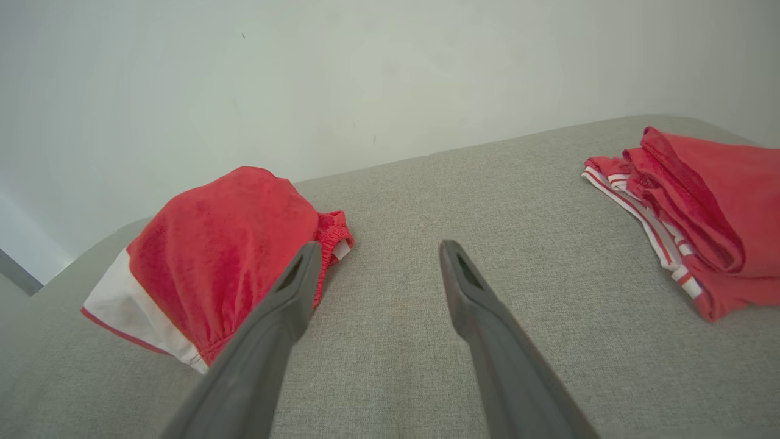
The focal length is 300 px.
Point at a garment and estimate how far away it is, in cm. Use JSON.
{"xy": [193, 273], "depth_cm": 20.4}
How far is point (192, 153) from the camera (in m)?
0.67
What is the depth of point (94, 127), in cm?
65.7
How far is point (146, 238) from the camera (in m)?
0.20
